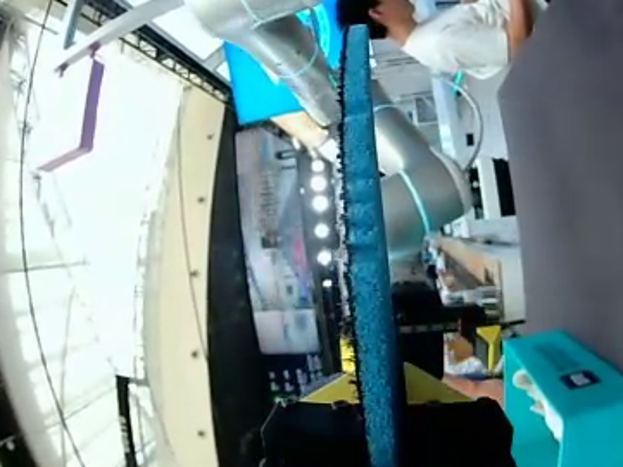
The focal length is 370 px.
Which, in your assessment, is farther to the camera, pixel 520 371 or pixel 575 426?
pixel 520 371

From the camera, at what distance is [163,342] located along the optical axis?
5.48m

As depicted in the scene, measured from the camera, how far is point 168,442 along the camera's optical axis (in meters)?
5.17

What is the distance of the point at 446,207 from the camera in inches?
19.58

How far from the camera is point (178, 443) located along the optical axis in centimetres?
527.3

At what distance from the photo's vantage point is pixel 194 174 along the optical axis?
611.0cm

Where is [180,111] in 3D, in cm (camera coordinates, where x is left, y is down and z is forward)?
(235.2, -206.0, 582.6)

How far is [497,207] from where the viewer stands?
3.20 meters

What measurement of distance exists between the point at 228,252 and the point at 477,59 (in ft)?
19.43

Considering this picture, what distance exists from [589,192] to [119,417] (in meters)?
6.44

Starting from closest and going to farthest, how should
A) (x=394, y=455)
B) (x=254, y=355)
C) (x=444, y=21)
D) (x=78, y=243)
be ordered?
(x=394, y=455)
(x=444, y=21)
(x=78, y=243)
(x=254, y=355)

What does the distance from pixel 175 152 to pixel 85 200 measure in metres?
1.87

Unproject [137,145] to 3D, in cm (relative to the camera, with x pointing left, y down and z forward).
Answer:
(280.5, -132.8, 519.5)

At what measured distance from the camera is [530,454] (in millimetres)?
612

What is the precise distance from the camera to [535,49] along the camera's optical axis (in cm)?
56.8

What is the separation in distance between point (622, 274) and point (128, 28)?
2.64 m

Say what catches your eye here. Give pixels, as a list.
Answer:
- insole (366, 304)
